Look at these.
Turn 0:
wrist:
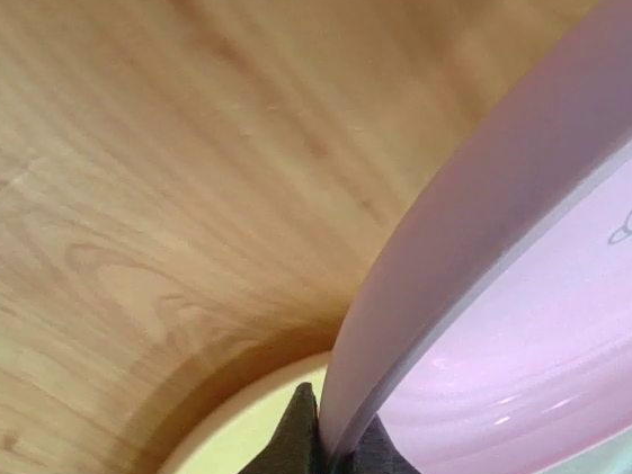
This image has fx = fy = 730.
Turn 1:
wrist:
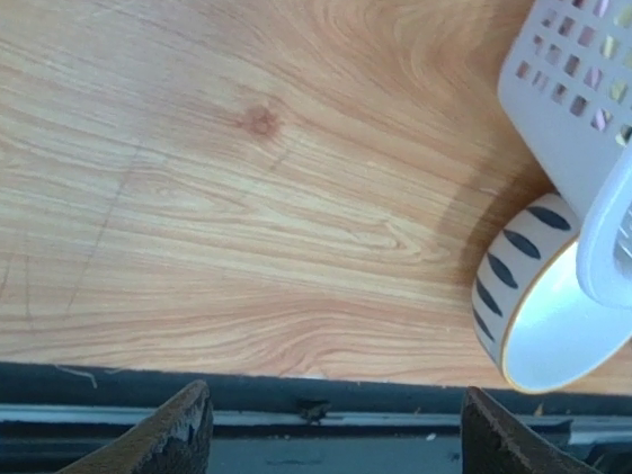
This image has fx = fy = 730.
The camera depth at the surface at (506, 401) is 48 cm.
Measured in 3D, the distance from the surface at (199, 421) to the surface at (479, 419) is 5 cm.
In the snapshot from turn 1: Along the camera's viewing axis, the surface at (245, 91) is 26 cm out.
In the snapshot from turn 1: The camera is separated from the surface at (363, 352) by 37 cm.
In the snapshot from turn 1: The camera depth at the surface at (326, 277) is 33 cm.
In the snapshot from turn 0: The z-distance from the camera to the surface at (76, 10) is 22 cm.
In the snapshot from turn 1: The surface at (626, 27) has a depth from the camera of 23 cm.
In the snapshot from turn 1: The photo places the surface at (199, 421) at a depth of 13 cm.
